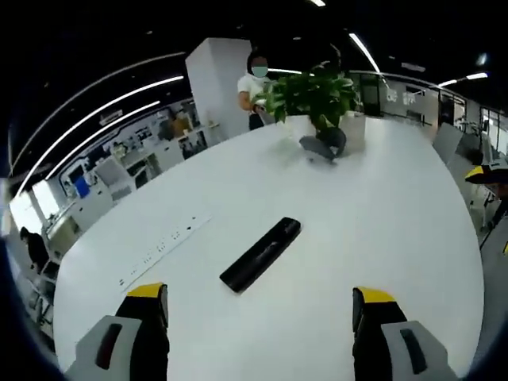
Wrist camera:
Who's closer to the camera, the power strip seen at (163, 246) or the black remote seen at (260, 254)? Going with the black remote.
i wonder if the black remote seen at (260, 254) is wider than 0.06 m No.
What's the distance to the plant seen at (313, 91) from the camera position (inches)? The camera is 16.6 in from the plant seen at (313, 91).
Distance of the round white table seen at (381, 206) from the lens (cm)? Close to 27.6 cm.
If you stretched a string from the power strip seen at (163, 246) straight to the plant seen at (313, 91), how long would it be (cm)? ~59.0 cm
